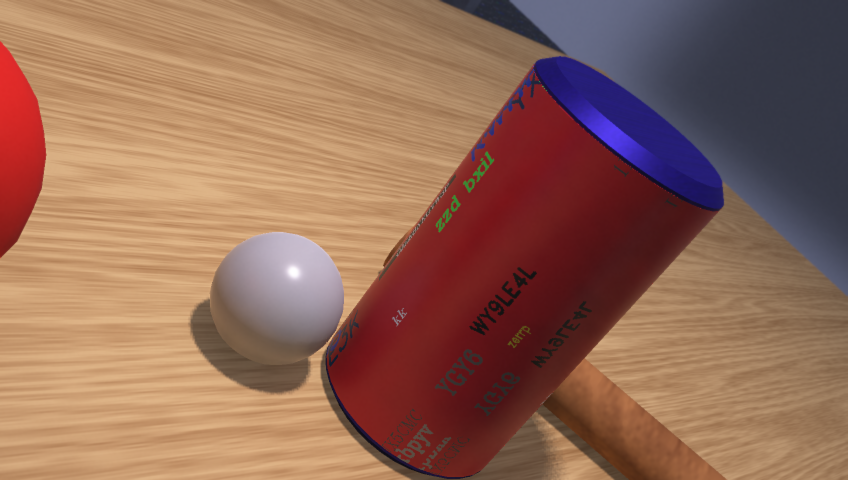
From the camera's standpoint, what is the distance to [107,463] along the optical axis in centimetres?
21.1

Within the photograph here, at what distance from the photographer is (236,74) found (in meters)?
0.430

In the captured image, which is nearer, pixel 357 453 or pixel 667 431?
pixel 357 453

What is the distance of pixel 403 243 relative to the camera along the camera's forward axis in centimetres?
27.3

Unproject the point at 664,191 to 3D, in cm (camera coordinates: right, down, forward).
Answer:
(6.0, -1.2, 22.4)

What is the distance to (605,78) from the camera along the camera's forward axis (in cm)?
26.9

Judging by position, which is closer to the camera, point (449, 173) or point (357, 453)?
point (357, 453)

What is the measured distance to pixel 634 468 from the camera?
0.334m

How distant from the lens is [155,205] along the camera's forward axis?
1.000 ft

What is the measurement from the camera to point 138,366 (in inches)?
9.50

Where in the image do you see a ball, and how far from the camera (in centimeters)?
(276, 298), 24.8 centimeters

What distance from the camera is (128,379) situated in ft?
0.773

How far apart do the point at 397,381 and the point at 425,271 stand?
3.4 cm

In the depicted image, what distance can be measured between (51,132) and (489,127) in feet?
0.503

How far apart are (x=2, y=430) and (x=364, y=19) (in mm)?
480

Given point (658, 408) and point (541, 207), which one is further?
point (658, 408)

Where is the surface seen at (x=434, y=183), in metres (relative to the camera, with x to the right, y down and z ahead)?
(0.006, -0.030, 0.469)

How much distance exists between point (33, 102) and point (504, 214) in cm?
11.8
